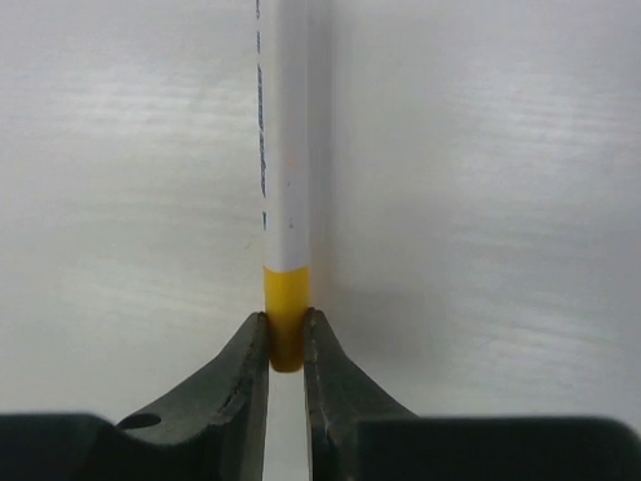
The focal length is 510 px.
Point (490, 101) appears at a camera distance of 14 cm.
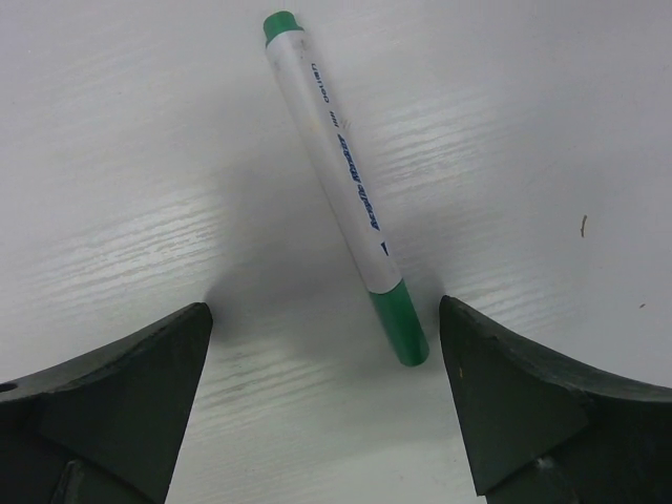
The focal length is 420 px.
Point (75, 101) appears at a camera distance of 13 cm.
